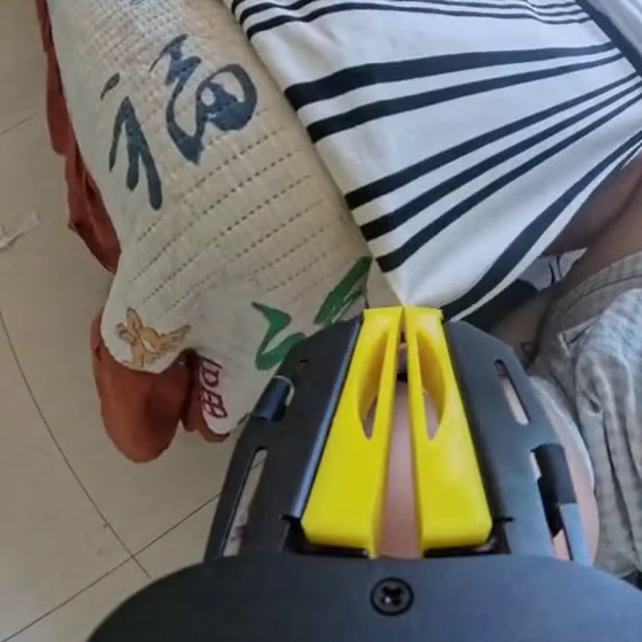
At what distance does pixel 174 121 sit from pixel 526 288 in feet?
2.218

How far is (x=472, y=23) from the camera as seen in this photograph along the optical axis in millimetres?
245

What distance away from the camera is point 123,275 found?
0.726 ft

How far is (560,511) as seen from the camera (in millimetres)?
57

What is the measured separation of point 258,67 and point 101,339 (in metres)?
0.220

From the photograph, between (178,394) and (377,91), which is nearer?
(377,91)

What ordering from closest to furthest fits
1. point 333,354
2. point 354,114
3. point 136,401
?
point 333,354
point 354,114
point 136,401

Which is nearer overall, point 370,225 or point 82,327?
point 370,225

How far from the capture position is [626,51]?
14.47 inches

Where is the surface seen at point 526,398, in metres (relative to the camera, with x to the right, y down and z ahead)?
(0.048, 0.019, 0.079)

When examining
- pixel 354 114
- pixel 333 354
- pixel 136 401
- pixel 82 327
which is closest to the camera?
pixel 333 354

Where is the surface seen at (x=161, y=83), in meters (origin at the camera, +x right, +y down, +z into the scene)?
(-0.101, -0.135, 0.188)

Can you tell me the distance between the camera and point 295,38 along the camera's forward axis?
0.181 metres

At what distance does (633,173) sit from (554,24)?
0.892 feet

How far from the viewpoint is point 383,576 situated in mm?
49

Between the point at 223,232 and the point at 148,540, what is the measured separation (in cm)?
57.1

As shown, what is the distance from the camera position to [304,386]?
93 mm

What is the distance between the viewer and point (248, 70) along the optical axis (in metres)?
0.183

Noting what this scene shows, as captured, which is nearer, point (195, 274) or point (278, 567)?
point (278, 567)

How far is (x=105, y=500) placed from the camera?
540mm

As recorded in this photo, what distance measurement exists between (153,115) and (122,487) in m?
0.570

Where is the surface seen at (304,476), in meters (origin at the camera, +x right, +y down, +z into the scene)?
(-0.004, 0.031, 0.072)

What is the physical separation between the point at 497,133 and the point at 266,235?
181 millimetres
